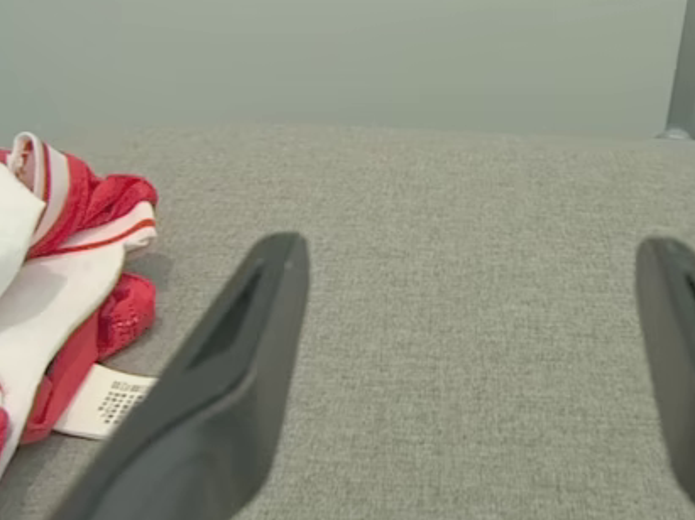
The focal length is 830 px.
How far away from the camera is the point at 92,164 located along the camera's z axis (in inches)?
17.65

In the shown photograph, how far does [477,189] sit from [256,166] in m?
0.115

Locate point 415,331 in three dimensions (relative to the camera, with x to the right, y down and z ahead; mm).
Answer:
(25, 26, 303)

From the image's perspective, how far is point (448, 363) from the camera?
28.8 centimetres

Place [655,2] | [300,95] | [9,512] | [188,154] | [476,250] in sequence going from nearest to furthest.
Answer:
[9,512], [476,250], [188,154], [655,2], [300,95]

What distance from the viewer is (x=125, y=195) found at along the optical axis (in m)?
0.331

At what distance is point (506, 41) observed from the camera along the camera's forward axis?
0.719 metres

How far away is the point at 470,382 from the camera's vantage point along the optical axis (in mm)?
278

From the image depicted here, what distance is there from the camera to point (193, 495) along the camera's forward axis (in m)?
0.078

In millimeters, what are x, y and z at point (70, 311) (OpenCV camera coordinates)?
(-92, 17, 291)

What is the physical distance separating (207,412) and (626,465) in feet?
0.648

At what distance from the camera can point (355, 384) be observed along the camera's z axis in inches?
11.14

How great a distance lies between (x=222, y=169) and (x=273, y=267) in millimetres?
336

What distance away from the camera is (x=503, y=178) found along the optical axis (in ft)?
1.320

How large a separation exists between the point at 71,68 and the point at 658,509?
70.7cm

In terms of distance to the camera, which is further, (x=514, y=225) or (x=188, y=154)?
(x=188, y=154)

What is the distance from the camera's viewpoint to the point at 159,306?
0.327 meters

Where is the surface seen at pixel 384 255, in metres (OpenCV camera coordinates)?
(0.016, -0.002, 0.347)

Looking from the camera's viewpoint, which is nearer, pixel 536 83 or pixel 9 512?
pixel 9 512

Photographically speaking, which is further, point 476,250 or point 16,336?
point 476,250

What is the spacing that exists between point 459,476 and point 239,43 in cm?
58.9

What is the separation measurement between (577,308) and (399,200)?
11.0 cm

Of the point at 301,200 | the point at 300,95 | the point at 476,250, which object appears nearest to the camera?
the point at 476,250
